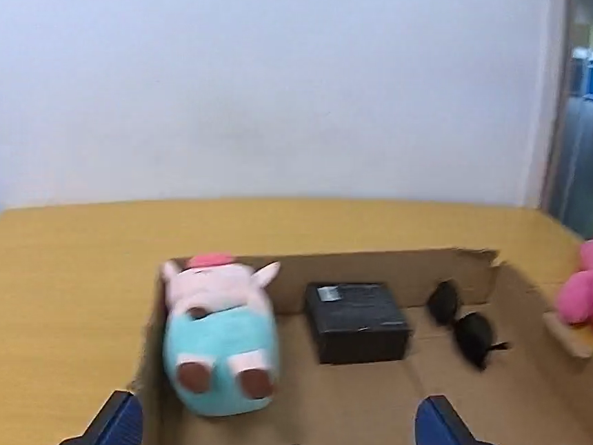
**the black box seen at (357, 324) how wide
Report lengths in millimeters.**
About 105 millimeters across.

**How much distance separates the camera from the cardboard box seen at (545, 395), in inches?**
Its depth is about 15.4 inches.

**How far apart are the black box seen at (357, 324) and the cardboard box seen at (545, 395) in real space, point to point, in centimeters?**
Roughly 23.4 centimeters.

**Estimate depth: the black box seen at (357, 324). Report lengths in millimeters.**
The black box seen at (357, 324) sits about 429 millimeters away.

